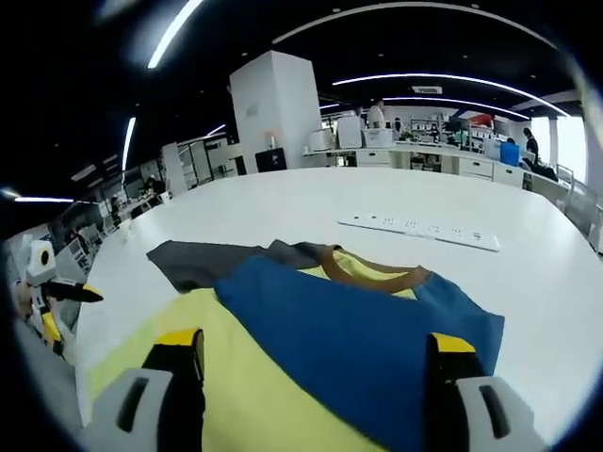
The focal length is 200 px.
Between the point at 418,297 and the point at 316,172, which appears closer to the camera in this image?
the point at 418,297

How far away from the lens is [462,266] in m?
0.205

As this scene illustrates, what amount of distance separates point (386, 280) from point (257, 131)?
2.924m

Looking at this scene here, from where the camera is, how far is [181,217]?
0.637 metres

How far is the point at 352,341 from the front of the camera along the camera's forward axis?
147 mm

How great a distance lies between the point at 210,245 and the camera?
0.367m

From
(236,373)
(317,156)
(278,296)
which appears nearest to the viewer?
(236,373)

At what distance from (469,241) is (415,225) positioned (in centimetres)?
10.3

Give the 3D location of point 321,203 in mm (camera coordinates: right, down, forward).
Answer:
(23, -92, 484)

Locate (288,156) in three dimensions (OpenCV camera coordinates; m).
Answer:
(-0.313, -1.124, 2.467)

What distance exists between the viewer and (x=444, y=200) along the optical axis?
410mm

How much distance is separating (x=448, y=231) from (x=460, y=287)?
14.3cm

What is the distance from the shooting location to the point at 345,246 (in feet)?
0.968

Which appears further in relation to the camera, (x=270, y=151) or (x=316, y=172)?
(x=270, y=151)

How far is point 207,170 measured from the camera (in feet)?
17.015

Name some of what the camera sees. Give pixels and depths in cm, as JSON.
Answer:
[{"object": "brown collar", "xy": [372, 273], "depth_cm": 21.8}, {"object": "white power strip", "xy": [419, 231], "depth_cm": 29.8}]

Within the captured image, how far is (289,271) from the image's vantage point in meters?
0.244

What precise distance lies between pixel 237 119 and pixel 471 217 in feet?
10.688
